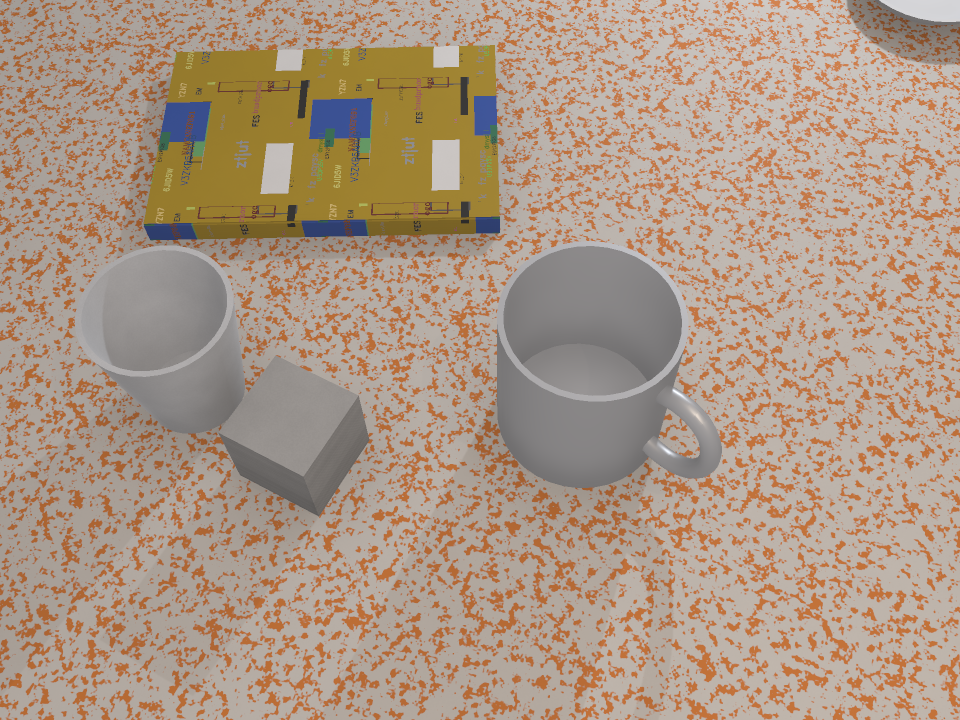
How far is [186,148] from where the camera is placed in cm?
64.4

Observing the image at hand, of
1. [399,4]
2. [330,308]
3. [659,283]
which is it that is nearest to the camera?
[659,283]

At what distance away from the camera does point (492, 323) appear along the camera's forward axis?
592mm

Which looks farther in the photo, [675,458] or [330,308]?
[330,308]

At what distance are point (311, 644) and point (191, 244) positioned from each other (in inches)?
10.09

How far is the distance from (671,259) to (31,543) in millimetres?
381

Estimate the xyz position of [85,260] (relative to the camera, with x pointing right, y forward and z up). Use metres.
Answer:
(-0.234, 0.619, 0.059)

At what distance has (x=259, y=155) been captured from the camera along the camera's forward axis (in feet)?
2.10

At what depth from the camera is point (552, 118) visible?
0.67 metres

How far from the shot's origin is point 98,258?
2.033ft

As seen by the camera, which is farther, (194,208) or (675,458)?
(194,208)

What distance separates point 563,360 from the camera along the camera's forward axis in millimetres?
574

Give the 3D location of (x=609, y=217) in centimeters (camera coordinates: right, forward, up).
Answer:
(7.8, 62.9, 8.6)

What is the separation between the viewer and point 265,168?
634mm

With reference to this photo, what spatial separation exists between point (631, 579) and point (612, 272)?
15.1 cm

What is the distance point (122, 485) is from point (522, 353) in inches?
8.69

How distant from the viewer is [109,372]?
489 millimetres
